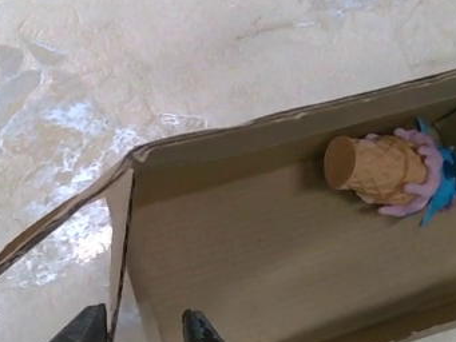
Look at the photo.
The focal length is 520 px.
| max dimension of the small toy ice-cream cone | 4.4 cm |
| the small toy ice-cream cone - width | 3.0 cm |
| straight-line distance the small toy ice-cream cone @ (376, 164) to the box @ (234, 231) | 7.2 cm |
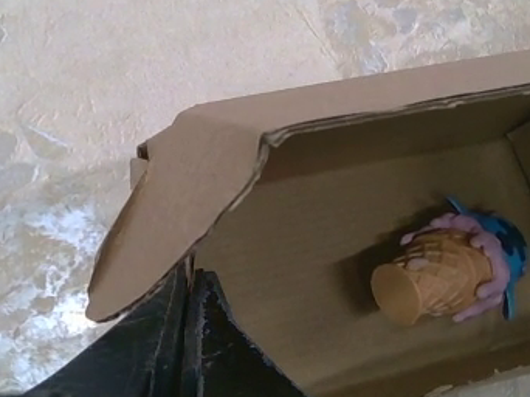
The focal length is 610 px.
| the toy ice-cream cone - width | 4.2 cm |
| straight-line distance the box @ (287, 189) to the toy ice-cream cone @ (433, 281) | 6.9 cm |
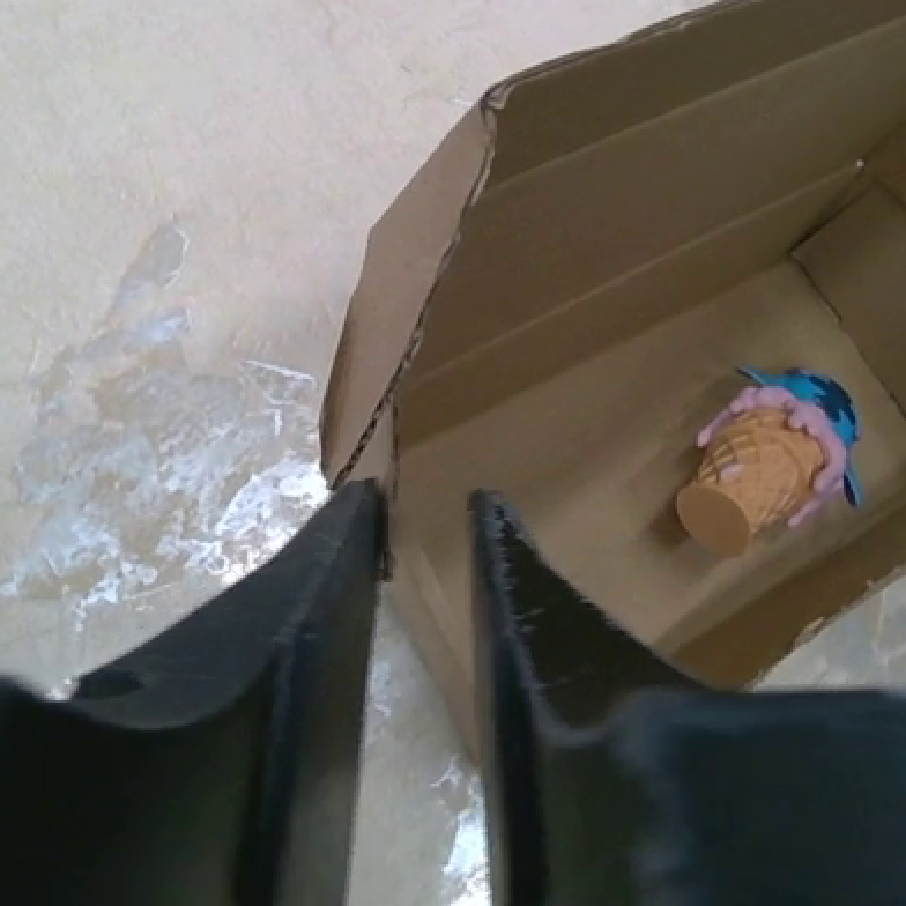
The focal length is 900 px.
| straight-line distance the box @ (759, 183) to the small toy ice-cream cone @ (759, 468) | 7.4 cm |
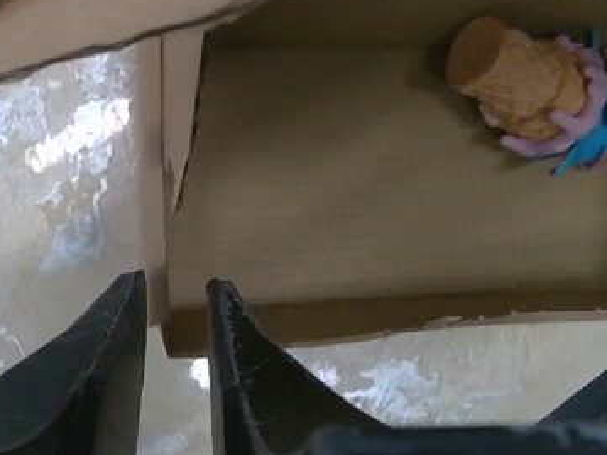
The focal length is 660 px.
| straight-line distance the small toy ice-cream cone @ (518, 76) to the box @ (320, 171) | 7.0 cm |
